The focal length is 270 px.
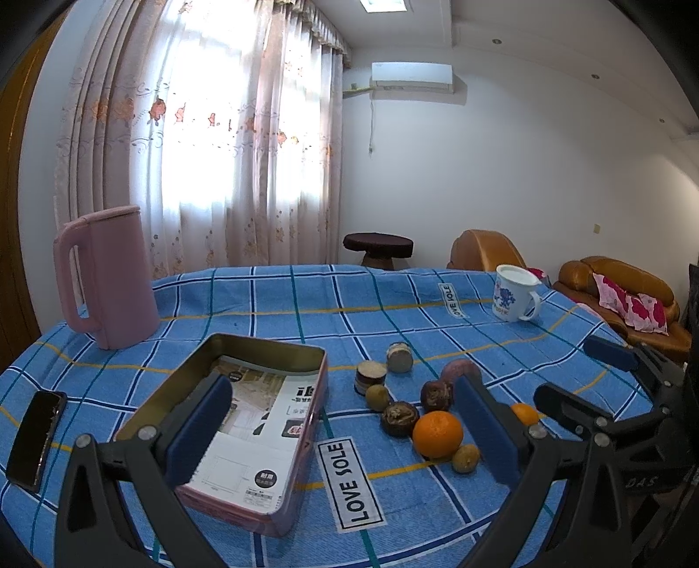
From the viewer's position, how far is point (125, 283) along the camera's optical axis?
30.9 cm

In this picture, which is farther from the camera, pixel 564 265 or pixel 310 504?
pixel 564 265

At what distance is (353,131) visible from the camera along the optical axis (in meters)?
2.34

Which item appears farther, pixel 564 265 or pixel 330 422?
pixel 564 265

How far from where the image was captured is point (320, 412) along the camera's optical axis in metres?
0.25

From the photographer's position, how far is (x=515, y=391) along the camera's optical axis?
278mm

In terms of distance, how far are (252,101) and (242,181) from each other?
0.48 meters

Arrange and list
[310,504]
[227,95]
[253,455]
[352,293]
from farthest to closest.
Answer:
[227,95] > [352,293] > [253,455] > [310,504]

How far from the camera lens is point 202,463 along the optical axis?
7.05 inches

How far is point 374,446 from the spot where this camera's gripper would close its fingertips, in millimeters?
140

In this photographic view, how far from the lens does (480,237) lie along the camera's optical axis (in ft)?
4.71

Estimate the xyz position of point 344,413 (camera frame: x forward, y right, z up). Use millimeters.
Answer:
(259, 2, -119)

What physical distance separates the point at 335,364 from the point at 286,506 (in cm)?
21.8

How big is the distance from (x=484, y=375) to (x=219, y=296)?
0.45 meters

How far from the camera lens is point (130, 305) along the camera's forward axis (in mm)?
322

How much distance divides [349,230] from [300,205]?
2.460ft

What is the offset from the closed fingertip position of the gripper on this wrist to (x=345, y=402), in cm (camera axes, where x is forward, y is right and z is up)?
(14.5, 0.5, -7.8)

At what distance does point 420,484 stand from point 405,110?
9.359 feet

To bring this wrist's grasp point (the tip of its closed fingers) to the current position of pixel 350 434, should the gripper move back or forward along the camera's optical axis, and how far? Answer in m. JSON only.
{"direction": "forward", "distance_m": 0.103}

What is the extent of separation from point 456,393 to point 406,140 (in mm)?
2719

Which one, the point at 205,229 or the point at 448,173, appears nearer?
the point at 205,229

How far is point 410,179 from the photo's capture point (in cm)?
236.5

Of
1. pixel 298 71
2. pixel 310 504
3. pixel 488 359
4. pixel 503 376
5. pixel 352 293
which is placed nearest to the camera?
pixel 310 504

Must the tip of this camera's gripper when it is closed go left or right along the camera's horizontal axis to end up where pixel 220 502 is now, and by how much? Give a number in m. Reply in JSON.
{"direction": "left", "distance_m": 0.074}

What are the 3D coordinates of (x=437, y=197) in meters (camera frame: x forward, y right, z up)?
(2.339, 0.922, 0.983)

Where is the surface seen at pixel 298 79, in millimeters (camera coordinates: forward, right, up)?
(1482, -327, 1641)

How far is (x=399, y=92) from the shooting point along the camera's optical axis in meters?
2.05
